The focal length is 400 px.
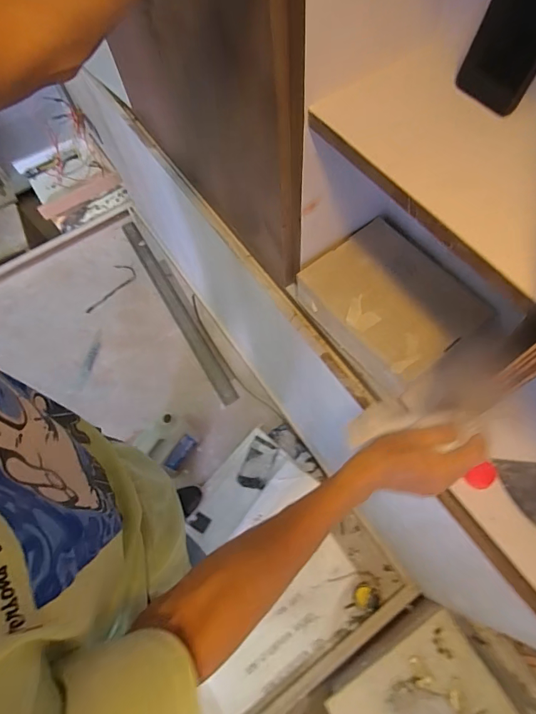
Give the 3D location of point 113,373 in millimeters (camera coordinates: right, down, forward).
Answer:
(-575, 57, 1524)

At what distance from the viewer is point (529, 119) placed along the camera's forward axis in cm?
42.3

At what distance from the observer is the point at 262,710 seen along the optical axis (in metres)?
1.082

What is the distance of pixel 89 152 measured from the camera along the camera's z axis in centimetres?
175.8

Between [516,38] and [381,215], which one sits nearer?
[516,38]

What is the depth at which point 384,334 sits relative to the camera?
2.099ft

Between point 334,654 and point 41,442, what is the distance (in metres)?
1.139

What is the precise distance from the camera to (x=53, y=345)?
1.568m

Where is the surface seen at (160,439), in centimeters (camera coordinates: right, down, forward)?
(-31.1, 23.5, 119.0)

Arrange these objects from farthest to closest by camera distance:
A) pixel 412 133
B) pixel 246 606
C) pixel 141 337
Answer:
pixel 141 337
pixel 412 133
pixel 246 606

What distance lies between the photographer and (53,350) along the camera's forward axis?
5.110 feet

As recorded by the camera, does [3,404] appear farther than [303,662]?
No

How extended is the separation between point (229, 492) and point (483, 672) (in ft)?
2.563

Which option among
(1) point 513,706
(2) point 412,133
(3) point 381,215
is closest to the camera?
(2) point 412,133

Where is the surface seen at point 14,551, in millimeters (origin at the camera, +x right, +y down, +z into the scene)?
(-132, 100, 216)

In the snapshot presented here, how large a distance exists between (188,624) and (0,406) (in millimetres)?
234

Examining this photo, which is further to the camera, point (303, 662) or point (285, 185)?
point (303, 662)

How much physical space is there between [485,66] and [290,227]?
0.311 metres

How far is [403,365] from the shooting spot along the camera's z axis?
0.620m

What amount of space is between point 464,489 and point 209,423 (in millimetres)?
932

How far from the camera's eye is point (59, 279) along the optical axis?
170.2 cm

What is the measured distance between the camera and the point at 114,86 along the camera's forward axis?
106.2 cm

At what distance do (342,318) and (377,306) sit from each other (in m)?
0.062
